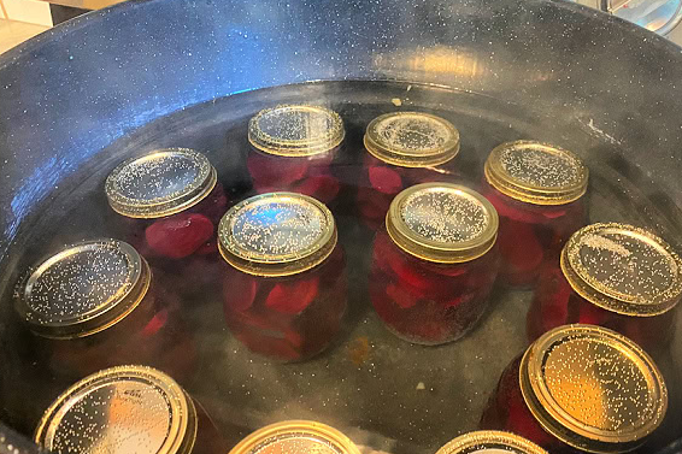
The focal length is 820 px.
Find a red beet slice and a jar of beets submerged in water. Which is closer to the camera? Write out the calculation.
Red beet slice: at (178, 235), depth ≈ 48.1 cm
Jar of beets submerged in water: at (580, 398), depth ≈ 40.0 cm
Compare the depths: 40.0 < 48.1
Closer to the camera: jar of beets submerged in water
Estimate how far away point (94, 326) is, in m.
0.428
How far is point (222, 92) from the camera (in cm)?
59.8
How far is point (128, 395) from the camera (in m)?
0.390
